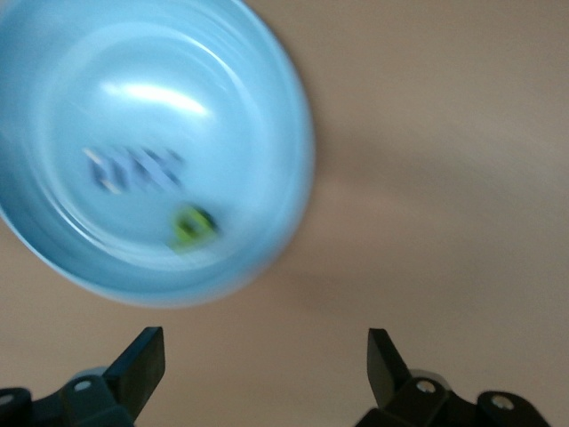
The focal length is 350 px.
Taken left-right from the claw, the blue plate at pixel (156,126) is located 2.8 in left.
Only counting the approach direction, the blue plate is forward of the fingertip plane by 2.3 in.
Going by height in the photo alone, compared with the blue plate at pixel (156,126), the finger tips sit lower.
